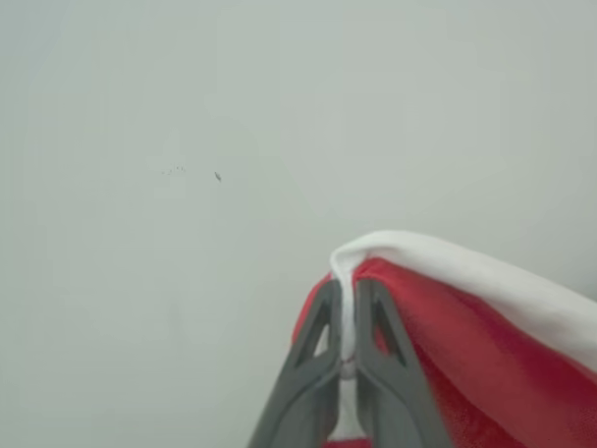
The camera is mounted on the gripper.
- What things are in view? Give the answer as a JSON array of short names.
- ["red and white fabric", "gripper fingers", "pale plain surface"]
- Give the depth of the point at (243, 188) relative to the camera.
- 460 millimeters
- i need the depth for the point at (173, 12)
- 413 millimeters
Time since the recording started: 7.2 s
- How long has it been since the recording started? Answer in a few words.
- 7.2 seconds
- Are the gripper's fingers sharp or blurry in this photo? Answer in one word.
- Blurry
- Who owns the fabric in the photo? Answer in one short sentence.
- I can't tell from the photo who owns the fabric.
